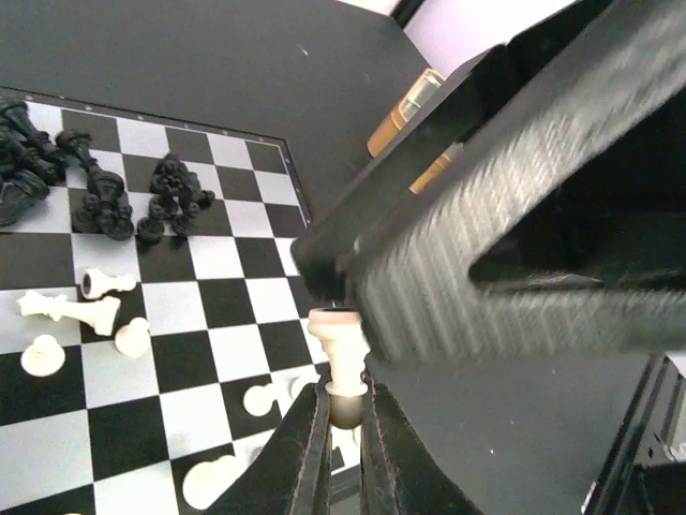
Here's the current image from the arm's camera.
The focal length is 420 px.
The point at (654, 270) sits 9.5 cm from the camera.
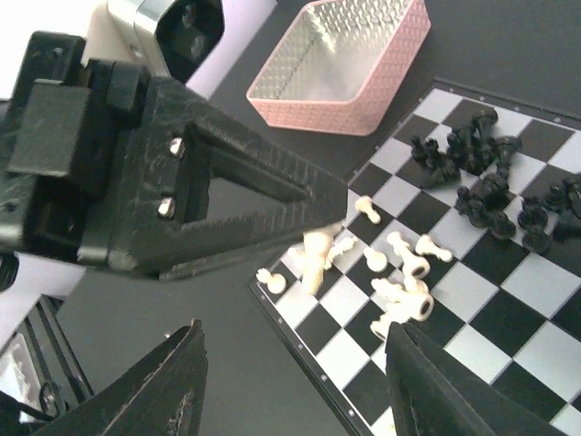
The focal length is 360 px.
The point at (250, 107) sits 53.7 cm from the camera.
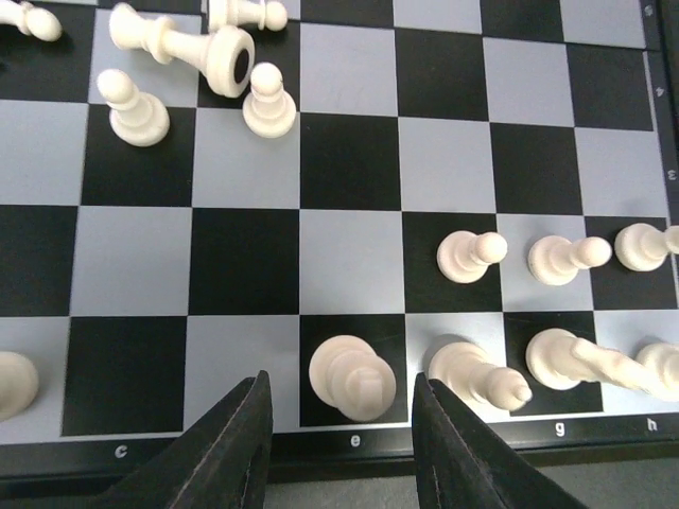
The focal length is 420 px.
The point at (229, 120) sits 12.7 cm from the camera.
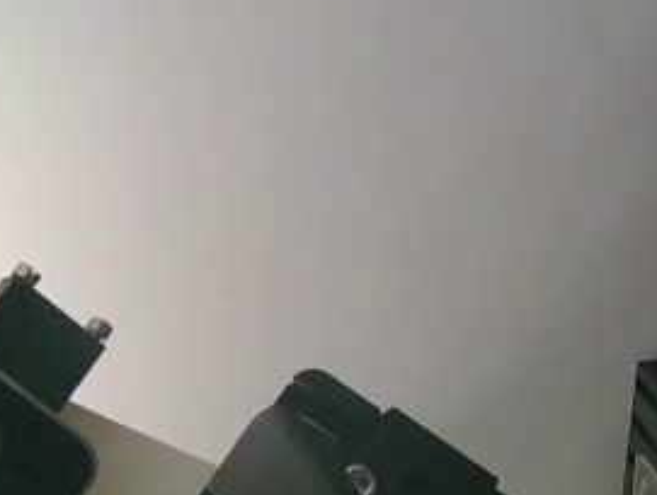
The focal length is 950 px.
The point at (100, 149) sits 61.9 cm from the camera.
